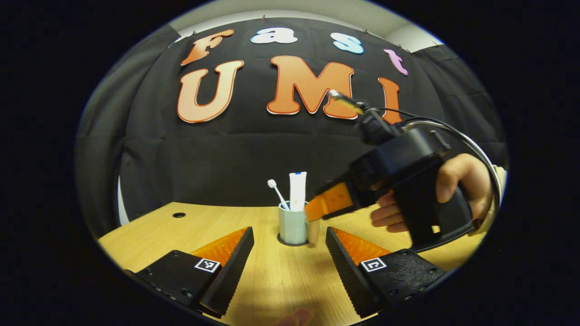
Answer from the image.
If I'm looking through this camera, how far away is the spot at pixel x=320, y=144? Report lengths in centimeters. 54.8 cm
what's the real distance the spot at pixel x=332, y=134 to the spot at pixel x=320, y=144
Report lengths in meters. 0.070 m
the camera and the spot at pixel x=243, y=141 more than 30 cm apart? yes
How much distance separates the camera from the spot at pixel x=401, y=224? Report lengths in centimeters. 12.7 cm
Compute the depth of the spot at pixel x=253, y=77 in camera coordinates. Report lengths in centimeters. 46.4 cm
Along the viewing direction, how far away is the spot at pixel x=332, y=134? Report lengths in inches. 21.5 in
